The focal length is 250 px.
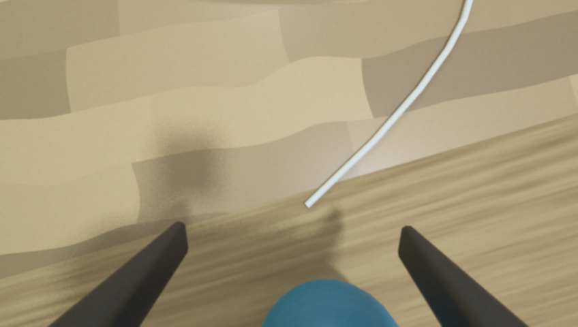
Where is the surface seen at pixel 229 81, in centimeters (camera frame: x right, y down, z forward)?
(-4.0, -5.6, 17.1)

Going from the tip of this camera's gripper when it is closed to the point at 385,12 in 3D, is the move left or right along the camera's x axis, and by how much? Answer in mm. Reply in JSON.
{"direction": "right", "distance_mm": 65}

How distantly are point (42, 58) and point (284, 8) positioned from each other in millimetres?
170

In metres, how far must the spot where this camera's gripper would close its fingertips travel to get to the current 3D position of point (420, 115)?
0.120

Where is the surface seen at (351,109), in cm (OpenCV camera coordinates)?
(4.2, -3.6, 16.7)

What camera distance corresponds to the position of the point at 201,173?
0.541 ft

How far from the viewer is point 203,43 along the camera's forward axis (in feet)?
0.570

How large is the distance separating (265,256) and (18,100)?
19.8 cm

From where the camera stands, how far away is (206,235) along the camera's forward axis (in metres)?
0.160

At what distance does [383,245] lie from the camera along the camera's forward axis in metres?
0.158

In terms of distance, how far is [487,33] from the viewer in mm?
171

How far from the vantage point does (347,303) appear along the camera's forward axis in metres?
0.107

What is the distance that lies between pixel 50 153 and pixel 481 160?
282 mm

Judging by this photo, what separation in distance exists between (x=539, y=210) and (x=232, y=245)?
194 mm

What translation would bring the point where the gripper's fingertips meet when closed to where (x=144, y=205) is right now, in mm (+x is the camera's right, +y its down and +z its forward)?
(-95, -6, 55)

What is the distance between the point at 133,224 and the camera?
0.162 meters

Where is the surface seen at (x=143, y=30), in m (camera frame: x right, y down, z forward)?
(-0.101, -0.092, 0.175)

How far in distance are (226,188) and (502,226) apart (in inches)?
6.91

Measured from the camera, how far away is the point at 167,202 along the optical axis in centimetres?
16.3

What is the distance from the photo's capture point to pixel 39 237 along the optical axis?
163 millimetres

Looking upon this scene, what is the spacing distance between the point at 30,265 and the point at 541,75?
13.96 inches

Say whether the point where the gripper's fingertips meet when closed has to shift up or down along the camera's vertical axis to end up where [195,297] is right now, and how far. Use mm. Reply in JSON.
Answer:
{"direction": "down", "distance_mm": 51}
